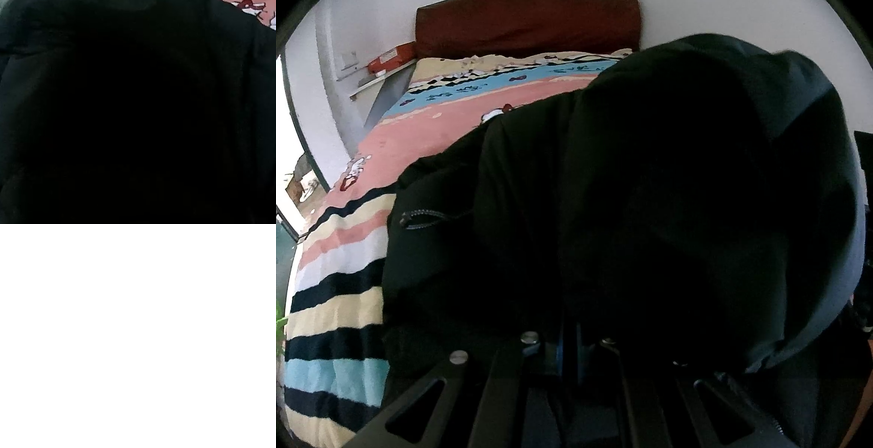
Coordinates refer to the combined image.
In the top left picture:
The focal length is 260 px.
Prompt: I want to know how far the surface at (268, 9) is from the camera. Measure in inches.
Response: 20.8 in.

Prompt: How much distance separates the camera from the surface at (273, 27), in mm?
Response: 463 mm.

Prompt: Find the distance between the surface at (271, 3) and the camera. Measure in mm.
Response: 553 mm.

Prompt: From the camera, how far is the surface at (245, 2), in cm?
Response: 59.1 cm.

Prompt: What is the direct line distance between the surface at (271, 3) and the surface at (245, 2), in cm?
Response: 6.9 cm.

